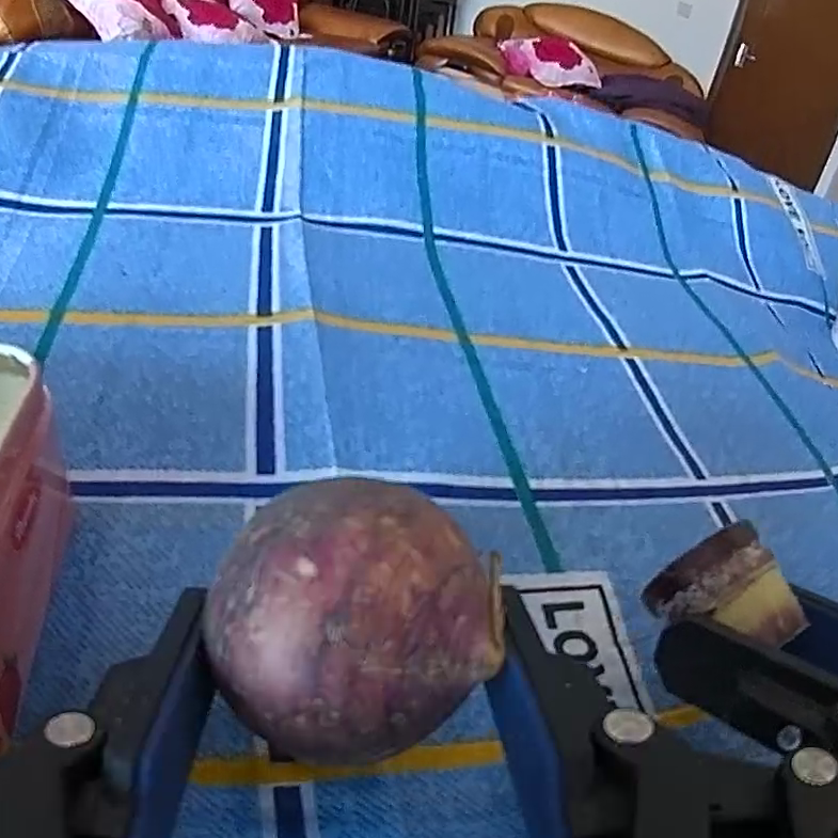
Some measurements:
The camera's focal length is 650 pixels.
Query: What gripper opening do I need for the round purple passion fruit near 346,634 (centimetres)? No need to be exact. Return JSON.
Result: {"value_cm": 5}
Query: Which is at less depth: the round purple passion fruit near 346,634 or the blue checked cloth near 269,268? Return JSON.
Result: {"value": "round purple passion fruit"}
